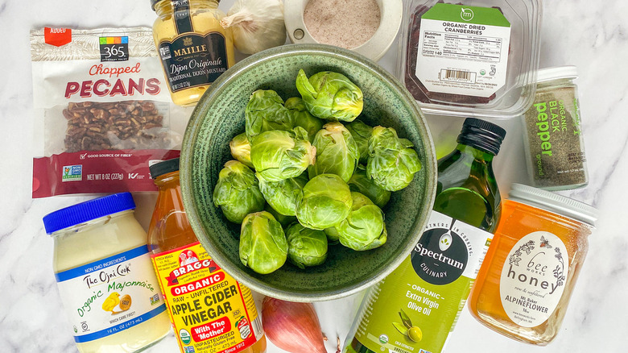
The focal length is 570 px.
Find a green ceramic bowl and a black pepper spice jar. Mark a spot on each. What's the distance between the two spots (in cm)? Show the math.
Green ceramic bowl: at (231, 122), depth: about 43.2 cm
Black pepper spice jar: at (555, 132), depth: about 50.3 cm
Gap across the image: about 27.5 cm
Depth gap = 50.3 - 43.2 = 7.1 cm
Distance = sqrt(gap across the image^2 + depth gap^2) = sqrt(27.5^2 + 7.1^2) = 28.4 cm
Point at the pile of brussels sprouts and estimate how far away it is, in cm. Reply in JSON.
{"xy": [310, 175], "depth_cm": 42.0}
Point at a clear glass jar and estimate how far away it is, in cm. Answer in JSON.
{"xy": [531, 264], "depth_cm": 48.7}
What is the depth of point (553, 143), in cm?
50.5
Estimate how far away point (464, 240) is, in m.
0.463
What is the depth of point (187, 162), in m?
0.406
